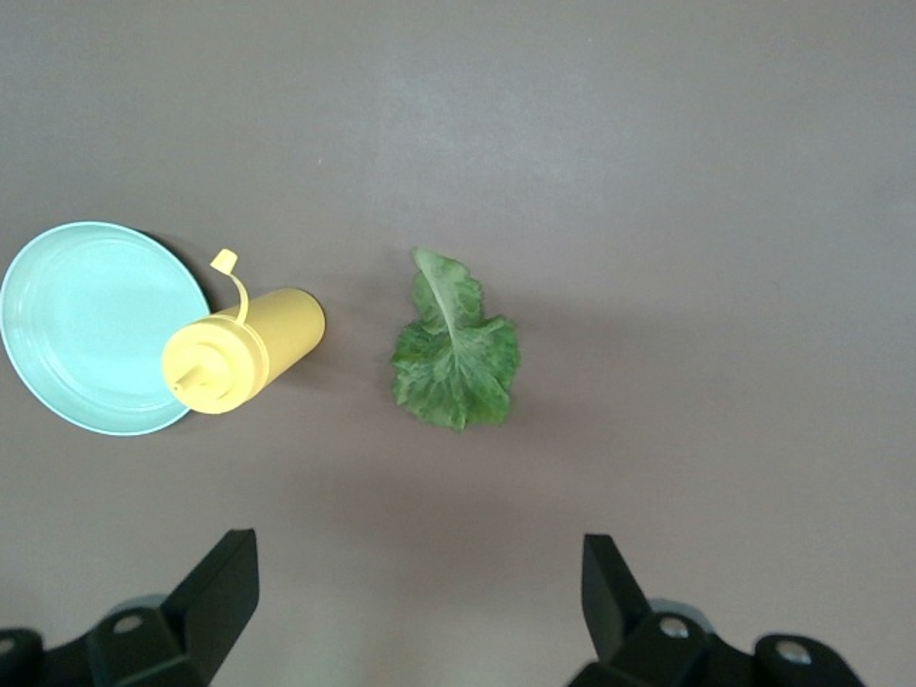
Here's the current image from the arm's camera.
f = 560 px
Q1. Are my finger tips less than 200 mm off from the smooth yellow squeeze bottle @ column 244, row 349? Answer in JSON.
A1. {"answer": false}

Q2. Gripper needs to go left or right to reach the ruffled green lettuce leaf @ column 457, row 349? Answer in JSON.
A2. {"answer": "right"}

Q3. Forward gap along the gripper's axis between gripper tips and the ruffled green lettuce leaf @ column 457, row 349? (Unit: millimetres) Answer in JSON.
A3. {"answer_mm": 337}

